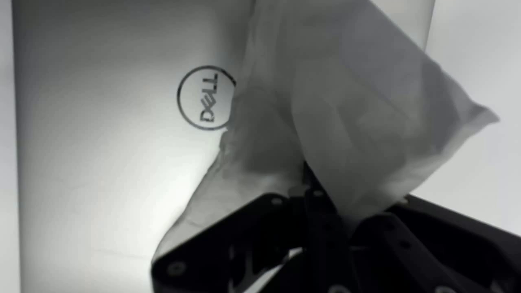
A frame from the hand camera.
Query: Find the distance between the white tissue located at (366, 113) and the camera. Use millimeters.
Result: 119 millimeters
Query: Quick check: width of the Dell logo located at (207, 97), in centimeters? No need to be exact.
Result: 3 centimeters
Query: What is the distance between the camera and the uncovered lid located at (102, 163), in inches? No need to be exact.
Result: 7 inches
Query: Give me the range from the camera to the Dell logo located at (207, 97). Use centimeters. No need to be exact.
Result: 18 centimeters
